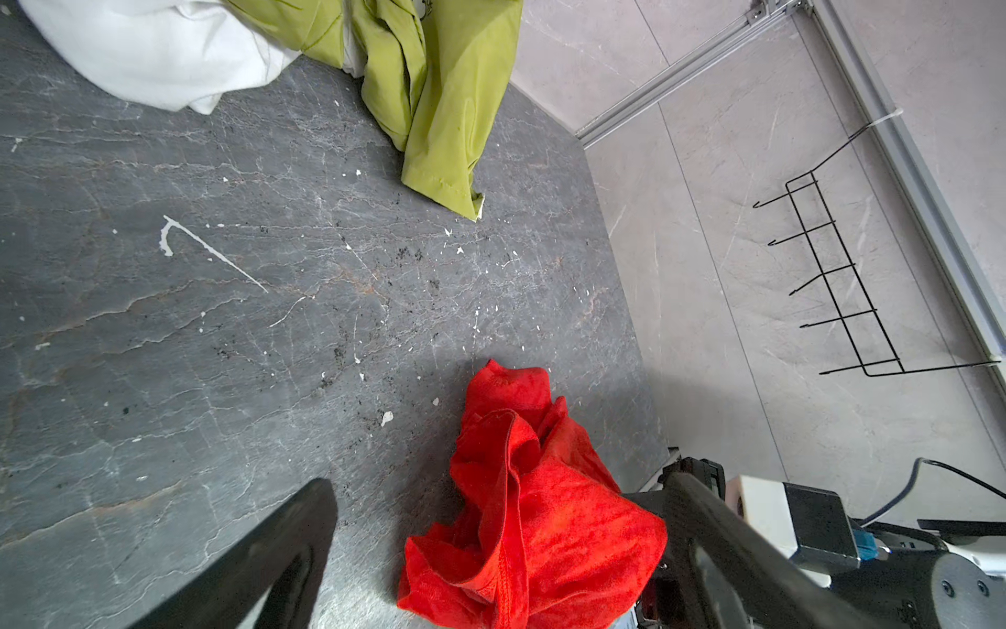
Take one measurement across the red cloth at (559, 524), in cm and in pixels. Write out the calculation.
Physical size ≈ 14.9 cm
Opposite edges: (455, 483), (656, 563)
Size in pixels = sqrt((656 - 455)^2 + (563 - 483)^2) = 216 px
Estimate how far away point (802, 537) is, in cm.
16.7
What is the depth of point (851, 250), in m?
0.601
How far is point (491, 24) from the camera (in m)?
0.341
